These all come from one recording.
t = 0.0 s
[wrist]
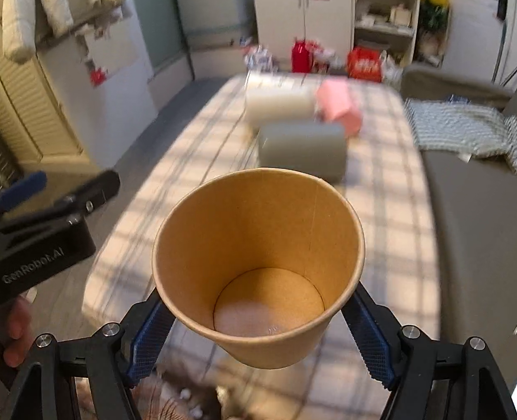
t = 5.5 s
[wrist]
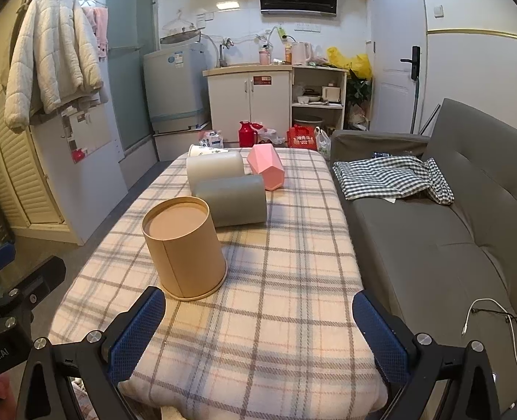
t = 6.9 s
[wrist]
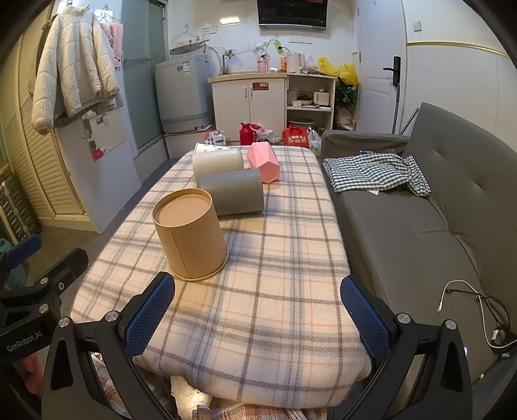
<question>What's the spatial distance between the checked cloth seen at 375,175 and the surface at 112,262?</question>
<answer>Close to 98.0 centimeters.</answer>
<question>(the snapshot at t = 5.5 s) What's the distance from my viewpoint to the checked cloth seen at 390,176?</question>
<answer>Roughly 81.9 centimeters.</answer>
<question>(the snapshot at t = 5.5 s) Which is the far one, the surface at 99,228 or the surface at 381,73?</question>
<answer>The surface at 381,73 is farther.</answer>
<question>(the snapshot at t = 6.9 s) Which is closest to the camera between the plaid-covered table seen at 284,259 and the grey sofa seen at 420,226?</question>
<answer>The plaid-covered table, I think.</answer>
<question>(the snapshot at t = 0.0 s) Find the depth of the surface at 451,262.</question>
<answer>The camera is 44.4 centimeters from the surface at 451,262.</answer>
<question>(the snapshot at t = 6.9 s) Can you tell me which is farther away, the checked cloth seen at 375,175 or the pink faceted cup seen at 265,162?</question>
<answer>The checked cloth, it's more distant.</answer>
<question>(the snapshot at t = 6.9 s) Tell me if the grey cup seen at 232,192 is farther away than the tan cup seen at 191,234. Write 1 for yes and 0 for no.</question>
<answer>1</answer>
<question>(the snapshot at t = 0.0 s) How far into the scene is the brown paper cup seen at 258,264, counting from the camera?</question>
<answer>I'd say 16.6 centimeters.</answer>
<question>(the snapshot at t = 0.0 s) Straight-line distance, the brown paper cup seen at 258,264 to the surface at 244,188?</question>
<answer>Just about 5.7 centimeters.</answer>
